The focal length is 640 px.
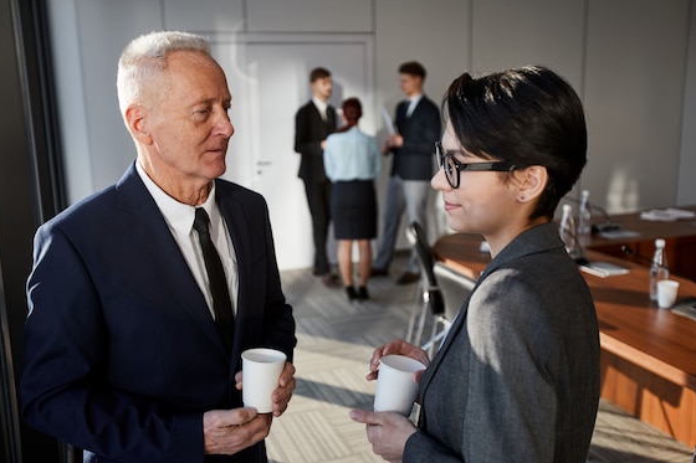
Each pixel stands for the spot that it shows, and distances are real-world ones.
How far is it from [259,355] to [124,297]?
0.32 metres

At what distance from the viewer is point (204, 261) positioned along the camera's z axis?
5.25 feet

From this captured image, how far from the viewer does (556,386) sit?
1.07m

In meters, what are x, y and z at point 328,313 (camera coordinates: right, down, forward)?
(-0.16, 0.69, 5.42)

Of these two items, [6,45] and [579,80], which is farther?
[579,80]

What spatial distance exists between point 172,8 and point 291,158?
1.81m

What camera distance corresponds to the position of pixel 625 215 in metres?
5.45

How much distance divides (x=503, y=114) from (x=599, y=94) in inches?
295

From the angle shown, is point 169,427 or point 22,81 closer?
point 169,427

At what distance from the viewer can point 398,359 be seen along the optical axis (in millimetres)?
1447

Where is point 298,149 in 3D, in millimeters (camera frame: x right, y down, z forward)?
(-479, -801, 6282)

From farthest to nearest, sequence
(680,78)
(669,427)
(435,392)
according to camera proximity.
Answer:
(680,78)
(669,427)
(435,392)

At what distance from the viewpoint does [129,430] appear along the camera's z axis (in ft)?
4.50

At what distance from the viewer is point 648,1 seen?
7898mm

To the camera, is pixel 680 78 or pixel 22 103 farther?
pixel 680 78

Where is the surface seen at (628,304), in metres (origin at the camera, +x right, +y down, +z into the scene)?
(1.35, 0.35, 3.09)

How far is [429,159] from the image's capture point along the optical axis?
606cm

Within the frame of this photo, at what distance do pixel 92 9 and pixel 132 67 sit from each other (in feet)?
16.3

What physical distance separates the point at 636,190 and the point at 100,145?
21.2 ft

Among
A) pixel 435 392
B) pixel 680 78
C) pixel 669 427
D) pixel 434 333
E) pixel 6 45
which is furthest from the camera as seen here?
pixel 680 78

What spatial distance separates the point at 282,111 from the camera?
21.5 feet

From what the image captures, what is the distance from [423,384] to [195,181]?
0.75m

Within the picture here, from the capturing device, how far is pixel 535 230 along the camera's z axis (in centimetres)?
114
